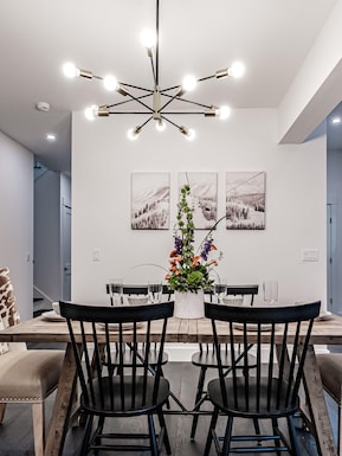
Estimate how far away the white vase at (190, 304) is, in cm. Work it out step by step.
Opposite edges: (174, 304), (204, 304)
Actual size ≈ 16.4 cm
Size in pixels = 204 − 174 = 30 px
Focal length ≈ 350 px
Depth = focal length × actual size ÷ size in pixels = 350 × 16.4 ÷ 30 = 191.3 cm
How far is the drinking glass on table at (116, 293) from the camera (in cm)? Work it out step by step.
Opposite edges: (116, 278), (116, 305)
Actual size ≈ 17.8 cm
Size in pixels = 305 − 278 = 27 px
Depth = focal length × actual size ÷ size in pixels = 350 × 17.8 ÷ 27 = 230.7 cm
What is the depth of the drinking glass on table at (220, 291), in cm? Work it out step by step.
Opposite edges: (221, 279), (219, 303)
Actual size ≈ 16.5 cm
Size in pixels = √((221 − 219)² + (303 − 279)²) = 24 px
Depth = focal length × actual size ÷ size in pixels = 350 × 16.5 ÷ 24 = 240.6 cm
